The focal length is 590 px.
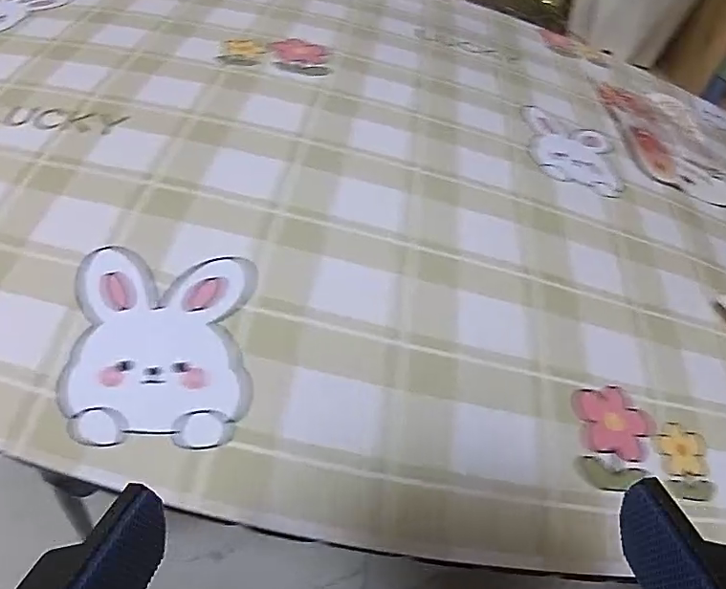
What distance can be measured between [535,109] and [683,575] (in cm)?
40.2

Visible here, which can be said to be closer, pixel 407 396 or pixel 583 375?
pixel 407 396

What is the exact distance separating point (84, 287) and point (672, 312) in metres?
0.31

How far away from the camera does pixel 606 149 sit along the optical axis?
415 millimetres

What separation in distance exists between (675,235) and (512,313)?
0.575 ft

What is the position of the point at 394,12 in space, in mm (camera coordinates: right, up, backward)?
(26, 253, -486)

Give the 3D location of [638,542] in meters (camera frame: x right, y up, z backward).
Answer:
(0.053, -0.048, -0.097)

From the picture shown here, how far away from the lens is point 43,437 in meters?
0.18

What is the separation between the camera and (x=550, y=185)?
0.36 meters

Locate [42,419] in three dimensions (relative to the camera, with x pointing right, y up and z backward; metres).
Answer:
(-0.116, -0.043, -0.186)

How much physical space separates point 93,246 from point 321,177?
12.3 cm

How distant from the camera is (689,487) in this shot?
229 mm

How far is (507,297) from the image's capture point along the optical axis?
0.28 metres

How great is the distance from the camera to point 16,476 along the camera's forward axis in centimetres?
60.6

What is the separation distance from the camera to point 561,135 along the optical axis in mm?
409

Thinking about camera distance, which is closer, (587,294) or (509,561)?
(509,561)

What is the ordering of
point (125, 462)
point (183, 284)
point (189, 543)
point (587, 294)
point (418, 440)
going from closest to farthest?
point (125, 462)
point (418, 440)
point (183, 284)
point (587, 294)
point (189, 543)

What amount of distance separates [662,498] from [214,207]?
23.3 cm

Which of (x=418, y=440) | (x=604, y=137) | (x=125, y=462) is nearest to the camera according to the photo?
(x=125, y=462)

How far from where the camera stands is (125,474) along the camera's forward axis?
7.15 inches

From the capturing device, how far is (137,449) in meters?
0.19

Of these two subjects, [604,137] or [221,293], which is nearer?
[221,293]

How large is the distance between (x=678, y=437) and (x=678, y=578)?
19.6 cm
